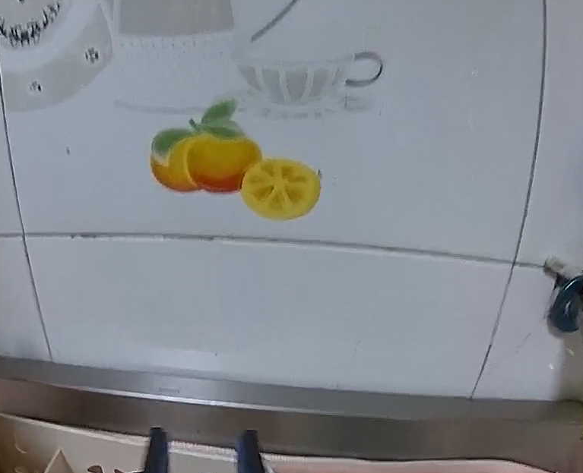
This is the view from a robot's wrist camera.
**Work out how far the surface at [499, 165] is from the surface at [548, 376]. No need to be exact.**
Approximately 17 centimetres.

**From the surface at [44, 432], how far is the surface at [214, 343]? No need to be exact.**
Approximately 13 centimetres.

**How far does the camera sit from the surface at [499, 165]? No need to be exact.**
Approximately 26 centimetres.

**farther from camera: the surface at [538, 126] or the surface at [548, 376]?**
The surface at [548, 376].

